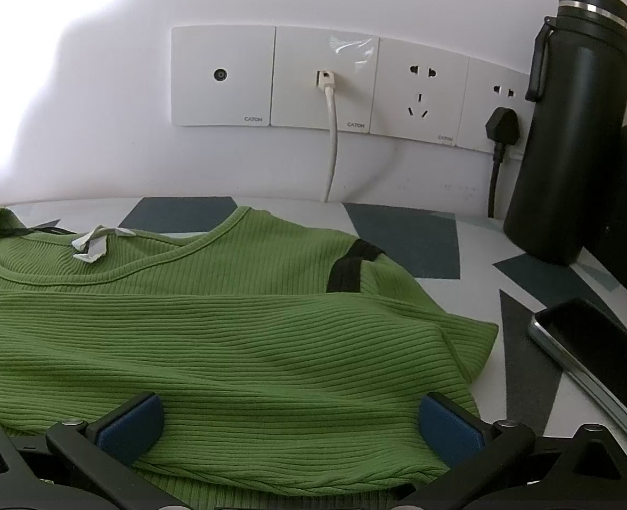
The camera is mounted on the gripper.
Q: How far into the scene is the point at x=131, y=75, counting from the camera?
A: 29.3 centimeters
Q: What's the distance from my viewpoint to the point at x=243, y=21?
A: 28.5 centimeters
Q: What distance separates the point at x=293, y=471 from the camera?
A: 11.8 centimeters
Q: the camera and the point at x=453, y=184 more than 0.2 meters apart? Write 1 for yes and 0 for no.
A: 1
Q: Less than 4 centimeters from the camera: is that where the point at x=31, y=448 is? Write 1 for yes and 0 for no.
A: 0
